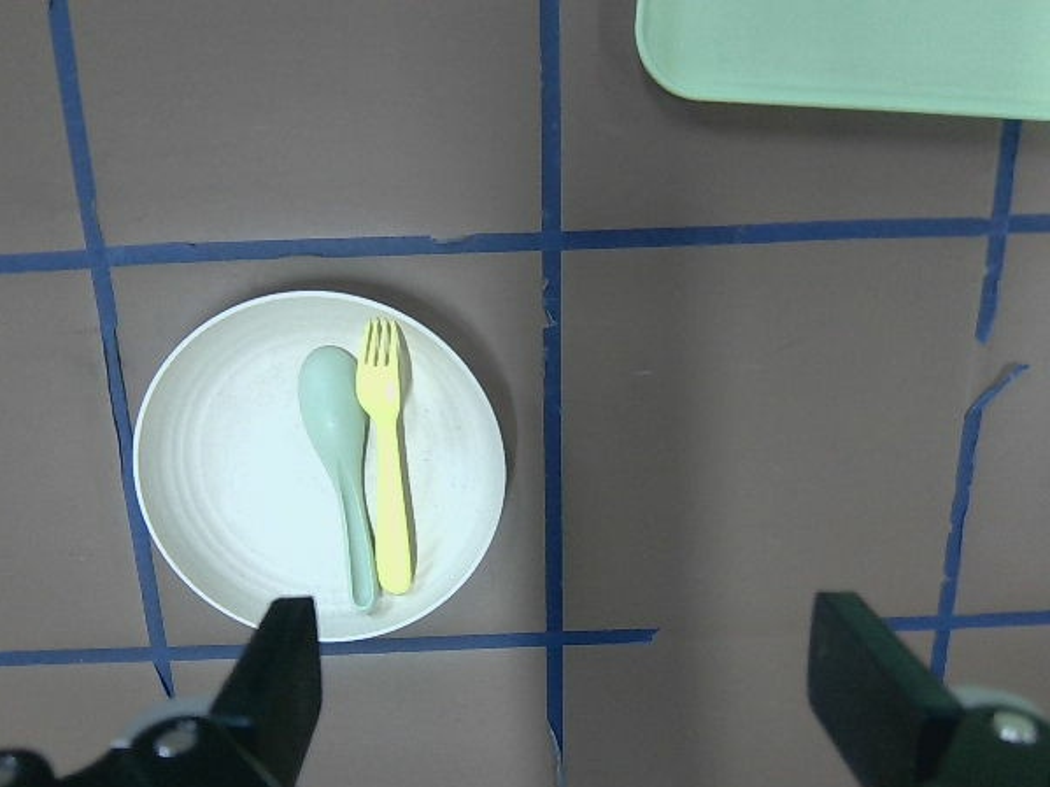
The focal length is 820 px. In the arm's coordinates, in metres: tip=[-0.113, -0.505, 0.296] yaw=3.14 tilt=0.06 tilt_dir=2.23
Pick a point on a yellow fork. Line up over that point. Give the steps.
Yellow fork: pixel (377, 363)
Going straight down, the gripper lands at: (514, 348)
Error right in the picture: about -0.073 m
Error up in the picture: about -0.003 m
Picture right, in the arm's axes = (cos(yaw), sin(yaw)) = (cos(3.14), sin(3.14)) = (-1.000, 0.002)
Picture up, in the arm's axes = (-sin(yaw), cos(yaw)) = (-0.002, -1.000)
Move = error right * picture right + error up * picture up = -0.073 * (-1.000, 0.002) + (-0.003) * (-0.002, -1.000) = (0.073, 0.003) m
Target = tip + move = (-0.113, -0.505) + (0.073, 0.003) = (-0.040, -0.502) m
Length of the move = sqrt(0.073^2 + 0.003^2) = 0.073 m
Lined up already (within 0.02 m)? 0.073 >= 0.02, so no
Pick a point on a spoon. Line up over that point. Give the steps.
Spoon: pixel (335, 419)
Going straight down, the gripper lands at: (514, 348)
Error right in the picture: about -0.098 m
Error up in the picture: about -0.034 m
Picture right, in the arm's axes = (cos(yaw), sin(yaw)) = (cos(3.14), sin(3.14)) = (-1.000, 0.002)
Picture up, in the arm's axes = (-sin(yaw), cos(yaw)) = (-0.002, -1.000)
Move = error right * picture right + error up * picture up = -0.098 * (-1.000, 0.002) + (-0.034) * (-0.002, -1.000) = (0.098, 0.034) m
Target = tip + move = (-0.113, -0.505) + (0.098, 0.034) = (-0.015, -0.471) m
Length of the move = sqrt(0.098^2 + 0.034^2) = 0.104 m
Lined up already (within 0.02 m)? 0.104 >= 0.02, so no
